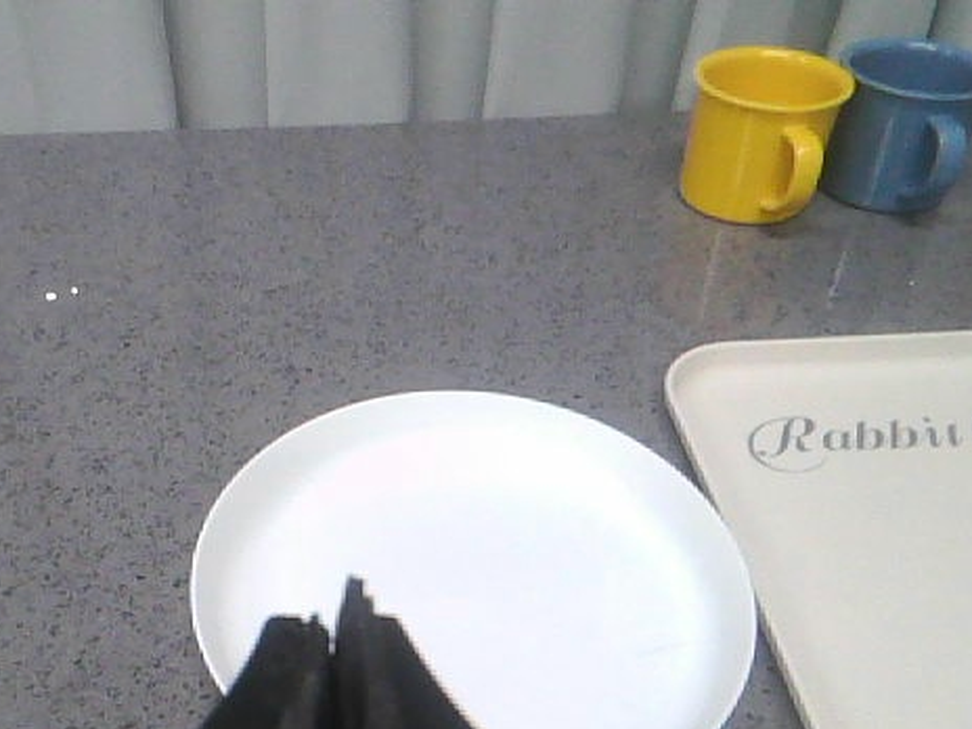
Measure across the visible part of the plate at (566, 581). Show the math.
True size ≈ 18.5 cm
Edge pixels: (226, 486), (745, 678)
Size in the image = sqrt((745 - 226)^2 + (678 - 486)^2) = 553 px
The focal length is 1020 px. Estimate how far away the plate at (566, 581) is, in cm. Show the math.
Distance from the camera = focal length * true size / size in the image = 1020 * 18.5 / 553 = 34.1 cm
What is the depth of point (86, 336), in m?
0.48
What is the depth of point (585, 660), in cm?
34.0
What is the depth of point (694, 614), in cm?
34.7
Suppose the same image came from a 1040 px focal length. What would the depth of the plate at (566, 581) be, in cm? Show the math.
Distance from the camera = focal length * true size / size in the image = 1040 * 18.5 / 553 = 34.8 cm
